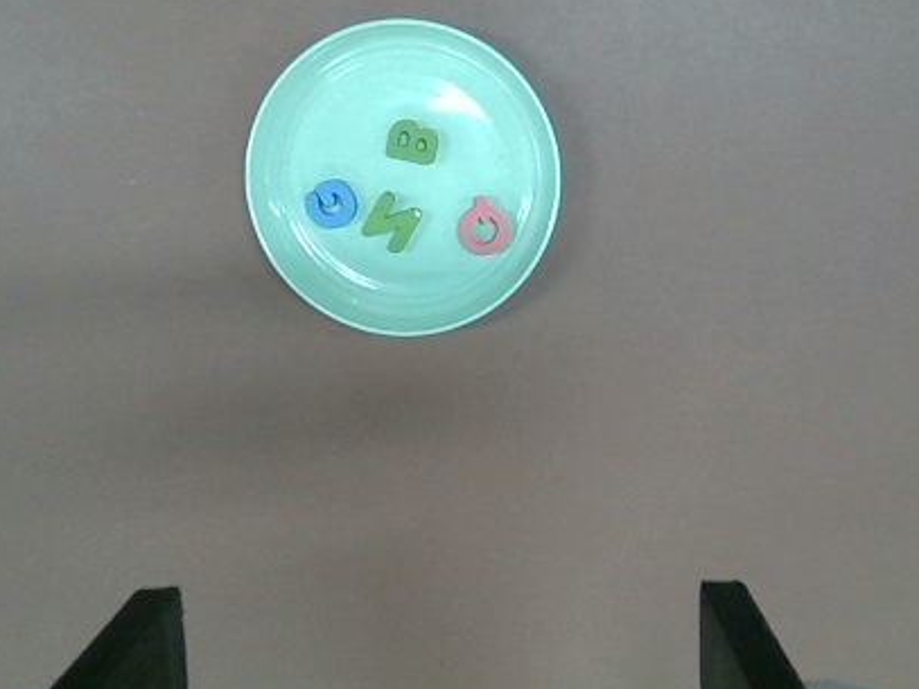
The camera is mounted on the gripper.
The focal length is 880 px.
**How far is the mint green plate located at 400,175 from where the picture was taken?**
57cm.

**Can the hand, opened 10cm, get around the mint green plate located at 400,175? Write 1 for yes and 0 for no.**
0

